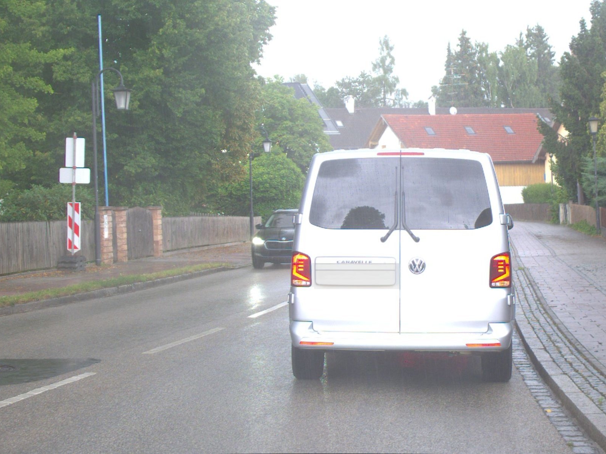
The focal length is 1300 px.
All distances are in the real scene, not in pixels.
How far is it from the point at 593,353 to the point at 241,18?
2716 centimetres

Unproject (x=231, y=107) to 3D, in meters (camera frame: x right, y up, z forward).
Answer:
(-2.32, 3.88, 42.29)

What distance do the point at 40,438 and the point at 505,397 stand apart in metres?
3.72

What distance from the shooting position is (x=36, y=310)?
18350 mm

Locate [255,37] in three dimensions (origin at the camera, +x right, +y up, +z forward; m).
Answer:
(-1.59, 6.33, 43.67)

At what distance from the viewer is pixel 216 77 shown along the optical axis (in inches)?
1498

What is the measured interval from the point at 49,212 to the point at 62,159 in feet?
19.5

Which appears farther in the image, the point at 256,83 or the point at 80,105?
the point at 256,83

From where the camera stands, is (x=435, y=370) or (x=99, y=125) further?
(x=99, y=125)

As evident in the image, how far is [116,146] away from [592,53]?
2688 centimetres

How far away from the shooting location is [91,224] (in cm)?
2818

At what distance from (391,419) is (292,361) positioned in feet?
2.96

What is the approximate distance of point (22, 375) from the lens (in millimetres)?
11358

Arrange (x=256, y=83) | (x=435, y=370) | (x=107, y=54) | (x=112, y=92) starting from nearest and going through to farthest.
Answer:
1. (x=435, y=370)
2. (x=112, y=92)
3. (x=107, y=54)
4. (x=256, y=83)

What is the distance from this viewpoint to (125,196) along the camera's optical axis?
120 ft

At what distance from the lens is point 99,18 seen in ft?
117

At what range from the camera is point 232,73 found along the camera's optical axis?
3835 cm

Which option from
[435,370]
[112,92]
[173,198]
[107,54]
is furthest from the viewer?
[173,198]

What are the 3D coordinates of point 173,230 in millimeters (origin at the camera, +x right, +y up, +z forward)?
(-3770, -116, 37836)

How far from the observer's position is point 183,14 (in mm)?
36752

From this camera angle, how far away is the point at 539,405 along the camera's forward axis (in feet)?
32.4

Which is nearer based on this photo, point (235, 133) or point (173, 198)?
point (173, 198)

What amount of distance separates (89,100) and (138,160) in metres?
2.27
